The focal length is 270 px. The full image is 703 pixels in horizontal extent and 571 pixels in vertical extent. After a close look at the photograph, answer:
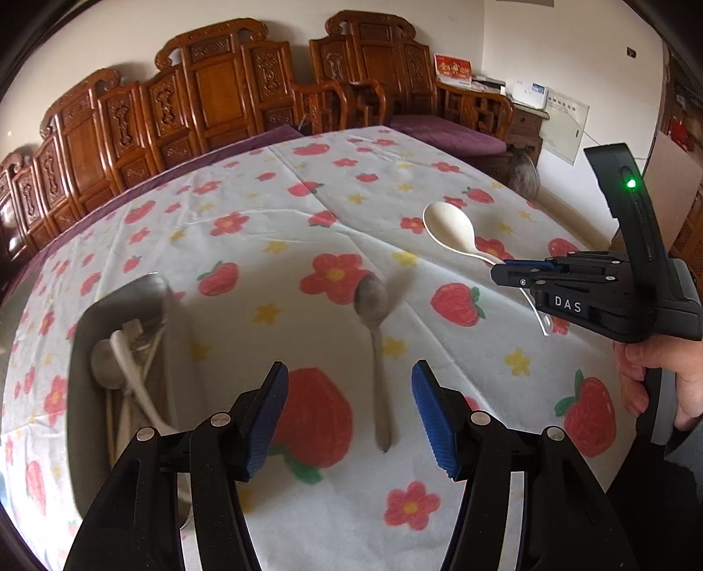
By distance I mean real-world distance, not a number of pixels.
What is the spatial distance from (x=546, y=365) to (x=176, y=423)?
0.276 metres

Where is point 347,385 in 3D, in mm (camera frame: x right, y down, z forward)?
(-2, 62, 187)

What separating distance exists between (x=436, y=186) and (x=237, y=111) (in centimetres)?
103.6

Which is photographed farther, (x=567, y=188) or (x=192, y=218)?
(x=567, y=188)

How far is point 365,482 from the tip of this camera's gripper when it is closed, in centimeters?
8.3

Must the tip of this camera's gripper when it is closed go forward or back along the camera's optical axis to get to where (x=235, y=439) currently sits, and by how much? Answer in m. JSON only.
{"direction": "back", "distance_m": 0.060}

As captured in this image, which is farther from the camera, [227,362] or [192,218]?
[192,218]

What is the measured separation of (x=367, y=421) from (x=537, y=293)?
0.449ft

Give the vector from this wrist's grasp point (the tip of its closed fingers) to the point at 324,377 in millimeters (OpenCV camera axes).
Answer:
(-19, 23, 61)

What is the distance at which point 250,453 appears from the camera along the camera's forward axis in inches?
2.68

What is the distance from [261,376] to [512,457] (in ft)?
0.579

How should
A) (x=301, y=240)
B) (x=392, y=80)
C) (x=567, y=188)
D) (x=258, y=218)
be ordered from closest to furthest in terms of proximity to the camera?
(x=301, y=240)
(x=258, y=218)
(x=392, y=80)
(x=567, y=188)

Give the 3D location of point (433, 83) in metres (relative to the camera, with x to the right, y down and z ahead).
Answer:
(0.470, -1.221, 1.118)

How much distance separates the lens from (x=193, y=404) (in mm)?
149

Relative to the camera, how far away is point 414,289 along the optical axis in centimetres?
24.5

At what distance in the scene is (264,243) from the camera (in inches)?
11.63

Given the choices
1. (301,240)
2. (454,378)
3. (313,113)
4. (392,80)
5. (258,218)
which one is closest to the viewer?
(454,378)

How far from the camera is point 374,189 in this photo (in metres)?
0.370

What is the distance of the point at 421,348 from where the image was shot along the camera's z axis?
20.5 cm

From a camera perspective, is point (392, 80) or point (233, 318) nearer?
point (233, 318)

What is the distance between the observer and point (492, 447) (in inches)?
2.43

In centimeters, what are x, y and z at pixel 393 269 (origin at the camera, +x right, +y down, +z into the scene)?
(4.1, -2.8, 26.2)

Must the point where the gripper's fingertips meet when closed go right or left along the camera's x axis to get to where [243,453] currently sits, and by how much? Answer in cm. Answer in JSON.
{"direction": "left", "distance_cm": 3.2}

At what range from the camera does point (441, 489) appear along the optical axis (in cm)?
13.5

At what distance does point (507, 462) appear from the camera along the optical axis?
5.5 cm

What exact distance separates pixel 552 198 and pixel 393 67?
1256 millimetres

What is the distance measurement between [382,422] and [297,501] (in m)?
0.079
